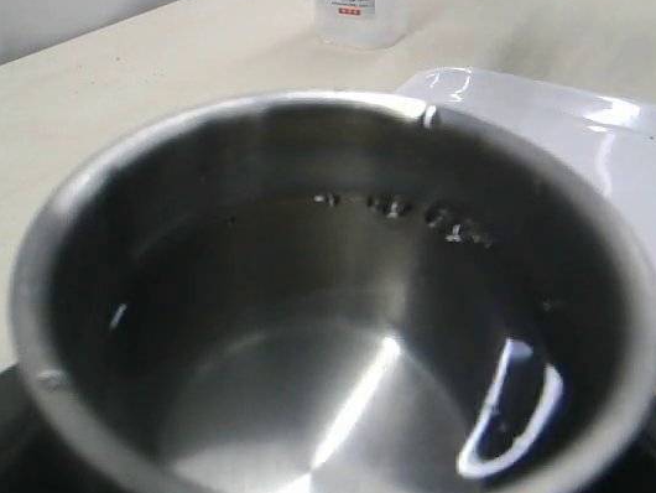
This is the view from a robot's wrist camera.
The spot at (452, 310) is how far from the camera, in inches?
about 5.0 inches
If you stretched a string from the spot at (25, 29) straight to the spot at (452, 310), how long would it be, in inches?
about 16.5 inches
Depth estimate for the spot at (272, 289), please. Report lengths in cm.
about 13.7 centimeters
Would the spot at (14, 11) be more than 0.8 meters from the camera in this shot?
nope
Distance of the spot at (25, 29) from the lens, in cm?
about 42.9 centimeters
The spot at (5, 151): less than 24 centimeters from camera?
nope
